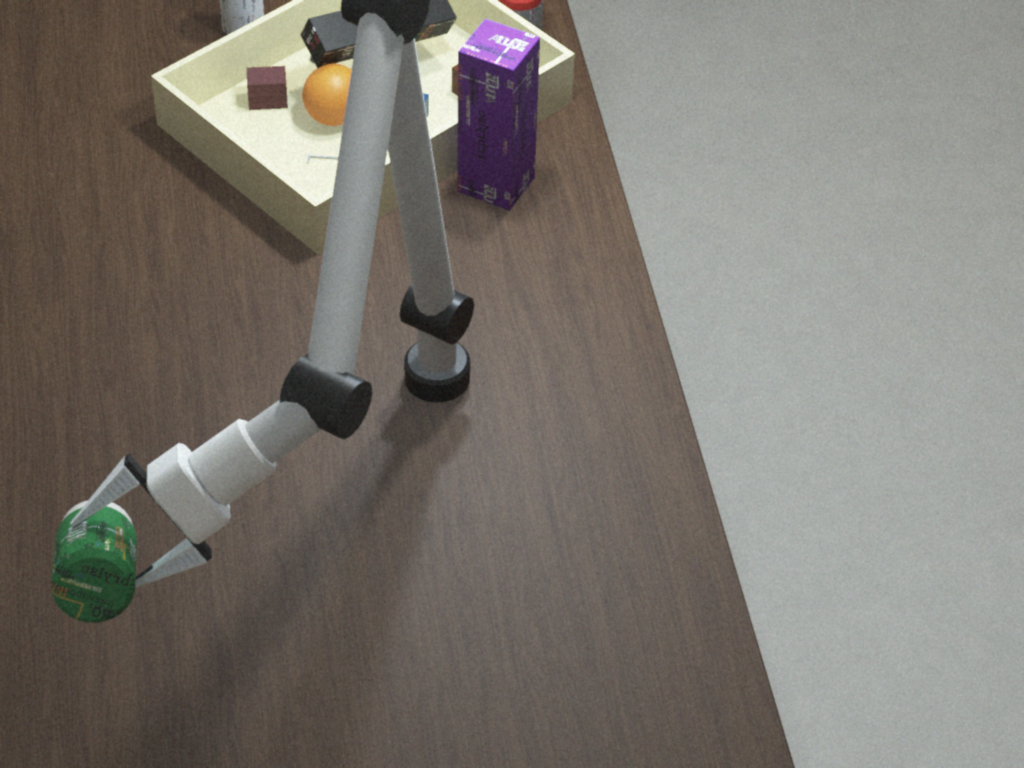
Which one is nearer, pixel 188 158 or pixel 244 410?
pixel 244 410

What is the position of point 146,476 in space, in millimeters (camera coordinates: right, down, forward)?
(-310, 78, 1957)

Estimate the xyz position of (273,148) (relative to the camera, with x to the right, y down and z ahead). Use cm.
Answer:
(-28.2, -27.9, 273.2)

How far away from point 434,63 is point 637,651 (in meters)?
0.912

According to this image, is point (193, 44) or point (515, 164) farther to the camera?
point (193, 44)

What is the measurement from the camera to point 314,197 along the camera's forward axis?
2676 mm

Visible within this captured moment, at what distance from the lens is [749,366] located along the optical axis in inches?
143.15

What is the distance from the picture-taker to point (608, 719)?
7.200 feet

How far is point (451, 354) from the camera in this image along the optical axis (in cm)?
243.7

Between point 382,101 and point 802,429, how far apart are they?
1684 millimetres

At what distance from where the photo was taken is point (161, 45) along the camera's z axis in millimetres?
2862

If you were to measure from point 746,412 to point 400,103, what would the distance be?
5.132ft

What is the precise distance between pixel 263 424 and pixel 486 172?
778 mm

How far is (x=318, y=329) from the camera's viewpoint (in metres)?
1.949

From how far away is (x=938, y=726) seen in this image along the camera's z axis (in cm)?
318.1

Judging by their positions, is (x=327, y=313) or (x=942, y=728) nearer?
(x=327, y=313)

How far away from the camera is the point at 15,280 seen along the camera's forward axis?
2.578m
